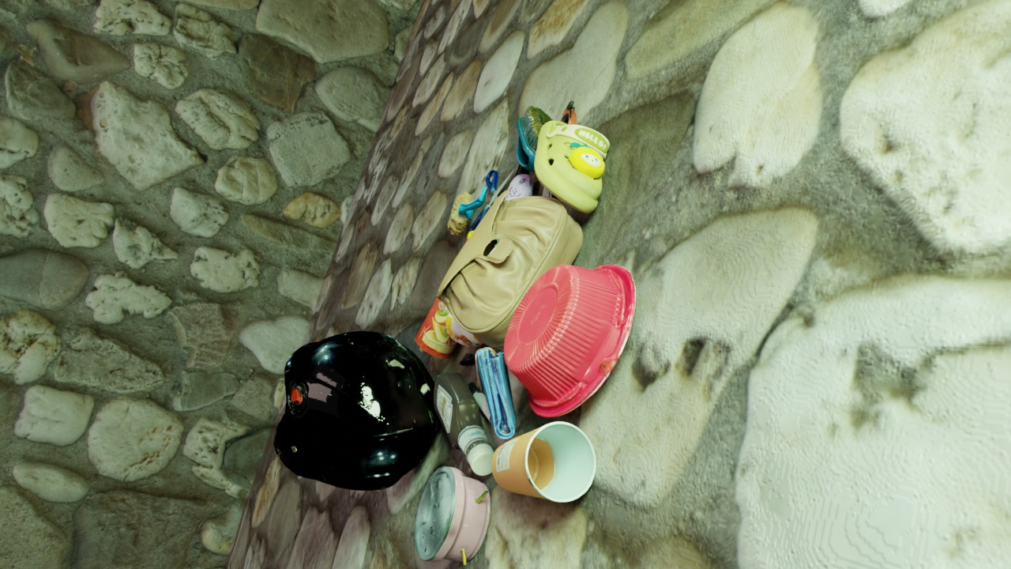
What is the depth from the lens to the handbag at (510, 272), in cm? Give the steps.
Edges: (559, 202), (458, 323)
True size parallel to the image plane ≈ 20.3 cm
Size in pixels = √((559 - 458)² + (323 - 202)²) = 158 px
Focal length ≈ 720 px
Depth = focal length · true size / size in pixels = 720 · 20.3 / 158 = 92.5 cm
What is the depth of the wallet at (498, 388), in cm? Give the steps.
Edges: (486, 347), (508, 439)
True size parallel to the image plane ≈ 11.4 cm
Size in pixels = √((508 - 486)² + (439 - 347)²) = 95 px
Depth = focal length · true size / size in pixels = 720 · 11.4 / 95 = 86.4 cm
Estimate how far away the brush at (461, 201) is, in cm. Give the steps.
Edges: (483, 185), (450, 235)
True size parallel to the image plane ≈ 10.6 cm
Size in pixels = √((483 - 450)² + (235 - 185)²) = 60 px
Depth = focal length · true size / size in pixels = 720 · 10.6 / 60 = 127.2 cm
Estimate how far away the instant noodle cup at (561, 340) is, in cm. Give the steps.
Edges: (561, 264), (561, 416)
True size parallel to the image plane ≈ 17.0 cm
Size in pixels = 416 - 264 = 152 px
Depth = focal length · true size / size in pixels = 720 · 17.0 / 152 = 80.5 cm
